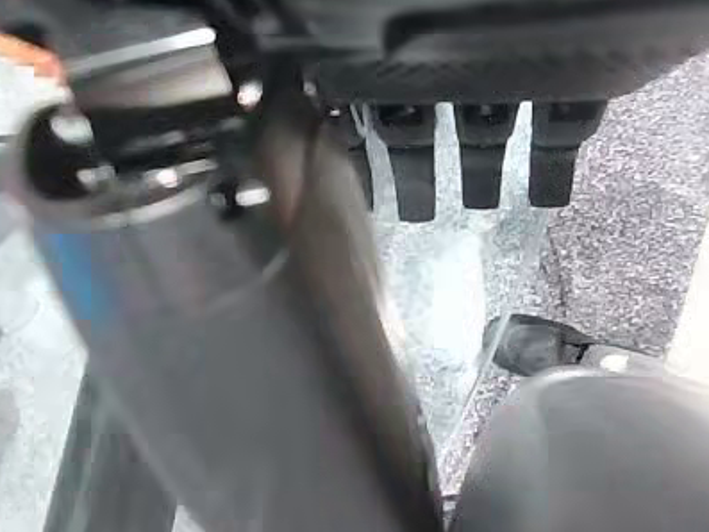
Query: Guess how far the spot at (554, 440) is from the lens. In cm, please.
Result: 8.7 centimetres
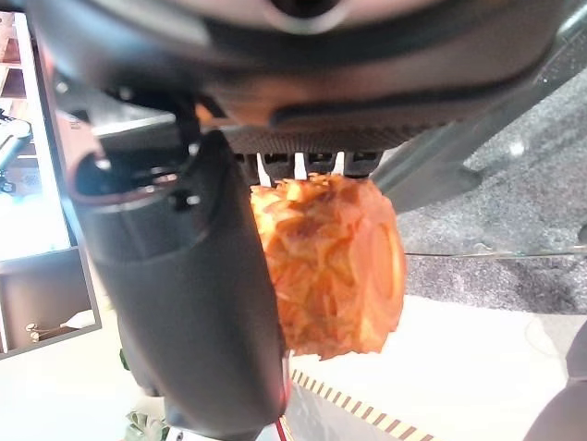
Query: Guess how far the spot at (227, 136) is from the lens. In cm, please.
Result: 7.7 centimetres
